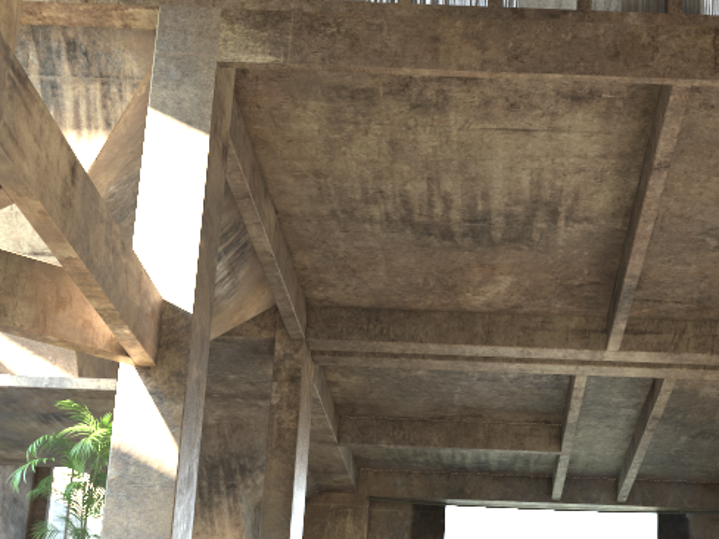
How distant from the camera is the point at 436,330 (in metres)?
19.7

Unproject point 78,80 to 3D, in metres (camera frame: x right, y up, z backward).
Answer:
(-2.79, 1.83, -14.02)

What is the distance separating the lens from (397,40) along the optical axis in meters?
13.1

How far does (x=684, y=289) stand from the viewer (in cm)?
1838

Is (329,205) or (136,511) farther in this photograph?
(329,205)

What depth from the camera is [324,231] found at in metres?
17.7

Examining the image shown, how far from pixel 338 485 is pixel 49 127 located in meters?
19.1

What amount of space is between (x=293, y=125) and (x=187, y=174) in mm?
2811

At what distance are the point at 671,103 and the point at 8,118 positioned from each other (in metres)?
6.95

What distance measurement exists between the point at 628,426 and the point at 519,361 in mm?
5187

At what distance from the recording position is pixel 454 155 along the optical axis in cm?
1553

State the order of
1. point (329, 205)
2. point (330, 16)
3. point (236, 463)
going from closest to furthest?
point (330, 16) < point (329, 205) < point (236, 463)

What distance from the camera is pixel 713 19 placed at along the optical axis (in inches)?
508

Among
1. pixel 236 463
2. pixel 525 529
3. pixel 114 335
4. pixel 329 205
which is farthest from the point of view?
pixel 525 529

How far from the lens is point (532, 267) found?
714 inches

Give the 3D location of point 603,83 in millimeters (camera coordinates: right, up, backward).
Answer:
(2549, 1921, -13904)

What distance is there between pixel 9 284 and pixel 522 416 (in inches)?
563

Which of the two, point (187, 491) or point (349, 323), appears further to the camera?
point (349, 323)

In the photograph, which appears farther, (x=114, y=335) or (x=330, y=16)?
(x=330, y=16)

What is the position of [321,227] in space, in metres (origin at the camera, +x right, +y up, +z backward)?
(-0.48, 0.52, -17.55)

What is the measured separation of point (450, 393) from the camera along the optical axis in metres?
23.3

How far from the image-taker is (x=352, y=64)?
1302cm

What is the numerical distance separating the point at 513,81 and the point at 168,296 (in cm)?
441
